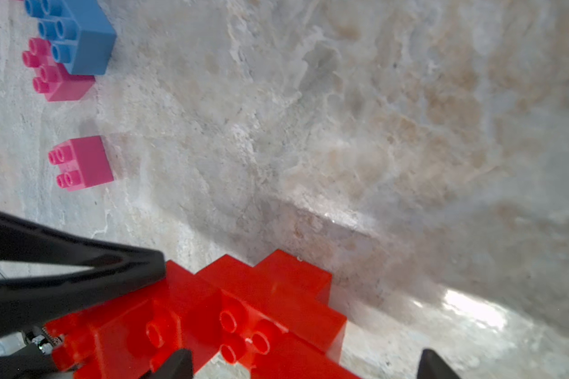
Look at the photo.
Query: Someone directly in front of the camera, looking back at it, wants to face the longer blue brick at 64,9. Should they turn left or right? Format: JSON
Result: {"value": "right"}
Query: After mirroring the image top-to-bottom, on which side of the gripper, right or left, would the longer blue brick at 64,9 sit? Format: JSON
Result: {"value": "left"}
